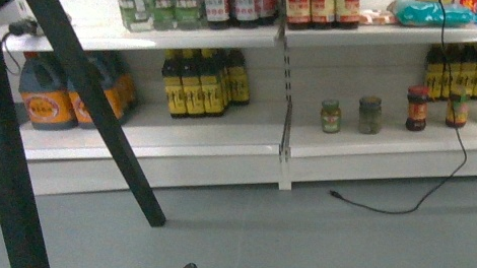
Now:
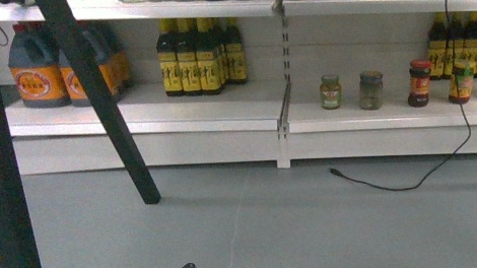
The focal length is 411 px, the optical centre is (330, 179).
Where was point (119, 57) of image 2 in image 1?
[125, 79]
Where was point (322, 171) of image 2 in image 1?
[322, 193]
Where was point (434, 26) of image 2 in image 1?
[432, 50]
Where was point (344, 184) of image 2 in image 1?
[344, 206]
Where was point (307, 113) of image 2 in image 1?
[307, 137]
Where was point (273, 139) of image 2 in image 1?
[275, 162]
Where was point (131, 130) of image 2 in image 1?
[136, 154]
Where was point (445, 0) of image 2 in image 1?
[441, 31]
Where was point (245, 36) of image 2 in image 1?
[247, 59]
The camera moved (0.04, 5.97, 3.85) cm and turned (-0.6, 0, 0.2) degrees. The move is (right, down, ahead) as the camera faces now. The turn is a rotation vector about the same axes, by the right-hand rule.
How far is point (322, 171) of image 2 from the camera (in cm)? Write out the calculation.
Match in image 1: (322, 193)
Lens distortion: small
Corrected for the turn = (322, 193) rotated by (0.6, 0, -0.2) degrees = (322, 189)
Parallax in y = 189 - 171 = 18 px
Pixels from centre = 189 - 179 = 10 px
Depth = (focal length × move down - pixels from centre × move ahead) / parallax = (411 × 5.97 - 10 × 3.85) / 18 = (2453.67 - 38.5) / 18 = 2415.17 / 18 = 134.2 cm
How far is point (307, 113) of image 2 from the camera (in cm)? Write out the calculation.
Match in image 1: (307, 137)
Lens distortion: small
Corrected for the turn = (307, 137) rotated by (0.6, 0, -0.2) degrees = (307, 133)
Parallax in y = 133 - 113 = 20 px
Pixels from centre = 133 - 179 = -46 px
Depth = (focal length × move down - pixels from centre × move ahead) / parallax = (411 × 5.97 - (-46) × 3.85) / 20 = (2453.67 - (-177.1)) / 20 = 2630.77 / 20 = 131.5 cm
